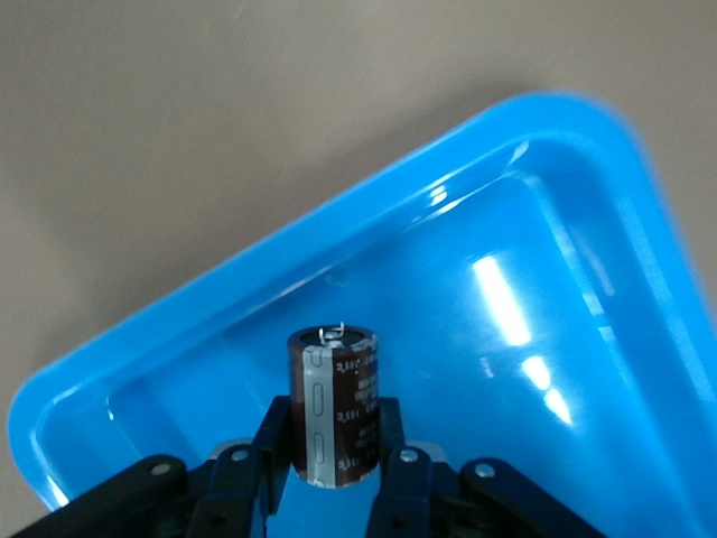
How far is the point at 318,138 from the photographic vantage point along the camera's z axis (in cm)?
16.9

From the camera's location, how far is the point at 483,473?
0.108 meters

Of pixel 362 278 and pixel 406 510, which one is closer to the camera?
pixel 406 510

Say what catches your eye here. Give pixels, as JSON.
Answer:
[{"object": "blue tray", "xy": [280, 291]}]

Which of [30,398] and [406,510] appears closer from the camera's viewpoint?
[406,510]

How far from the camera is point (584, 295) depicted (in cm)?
17.4

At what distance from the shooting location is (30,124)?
0.565 ft

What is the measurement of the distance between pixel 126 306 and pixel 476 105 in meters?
0.167

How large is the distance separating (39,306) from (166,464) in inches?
4.89

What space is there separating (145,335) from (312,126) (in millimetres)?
99

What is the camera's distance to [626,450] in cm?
19.1

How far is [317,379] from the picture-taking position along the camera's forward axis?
133mm

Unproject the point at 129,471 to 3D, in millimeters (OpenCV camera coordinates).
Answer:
(-59, 50, 109)

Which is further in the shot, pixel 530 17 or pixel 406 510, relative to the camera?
pixel 530 17

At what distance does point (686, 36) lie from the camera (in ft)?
0.516

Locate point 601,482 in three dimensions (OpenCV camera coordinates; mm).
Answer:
(108, 95, 195)

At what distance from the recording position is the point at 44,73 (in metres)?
0.168

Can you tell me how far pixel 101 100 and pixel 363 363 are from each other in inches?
5.70
